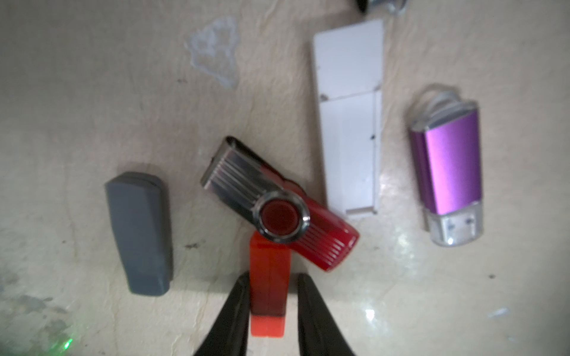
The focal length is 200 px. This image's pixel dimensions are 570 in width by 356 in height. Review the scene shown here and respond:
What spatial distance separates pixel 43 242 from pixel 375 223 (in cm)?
13.7

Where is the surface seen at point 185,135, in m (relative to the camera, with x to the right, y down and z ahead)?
(-0.031, -0.012, 0.065)

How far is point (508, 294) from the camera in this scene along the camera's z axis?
0.279ft

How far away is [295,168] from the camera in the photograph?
0.07m

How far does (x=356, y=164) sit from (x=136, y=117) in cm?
7.2

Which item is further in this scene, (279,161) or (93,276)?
(93,276)

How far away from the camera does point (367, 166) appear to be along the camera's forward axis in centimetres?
6.3

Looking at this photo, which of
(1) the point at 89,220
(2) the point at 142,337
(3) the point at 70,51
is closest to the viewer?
(3) the point at 70,51

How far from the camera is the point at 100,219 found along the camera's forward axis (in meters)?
0.08

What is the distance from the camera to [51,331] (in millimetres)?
107

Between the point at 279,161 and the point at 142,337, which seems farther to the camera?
the point at 142,337

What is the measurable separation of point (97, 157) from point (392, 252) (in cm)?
11.4

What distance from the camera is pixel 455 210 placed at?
70 millimetres

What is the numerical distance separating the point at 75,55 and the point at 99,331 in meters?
0.13

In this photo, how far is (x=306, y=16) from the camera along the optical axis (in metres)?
0.05

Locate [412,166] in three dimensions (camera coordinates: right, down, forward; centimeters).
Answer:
(4.4, -0.2, 6.6)

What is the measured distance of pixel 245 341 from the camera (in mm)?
82
